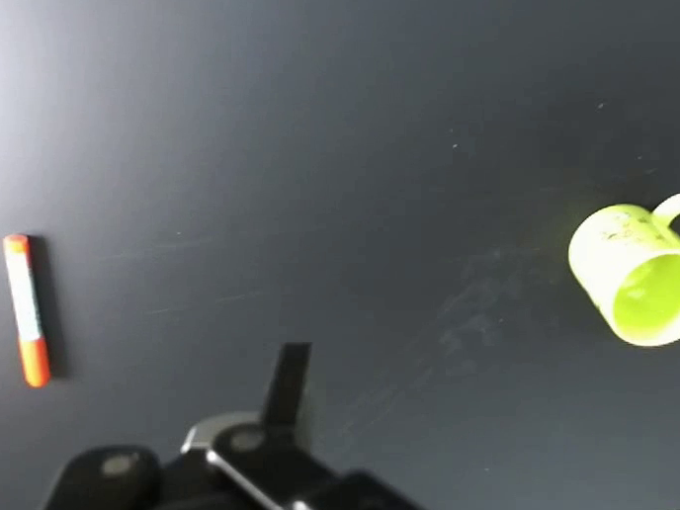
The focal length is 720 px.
the point at column 376, row 260 depth (from camera) = 63.9 cm
the point at column 354, row 361/the point at column 339, row 80 farther from lens = the point at column 354, row 361
depth of the point at column 452, row 490 = 77.3 cm
the point at column 339, row 80 → the point at column 20, row 114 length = 24.3 cm
depth at the point at column 489, row 246 = 63.8 cm
measured depth of the point at column 20, row 114 = 56.8 cm
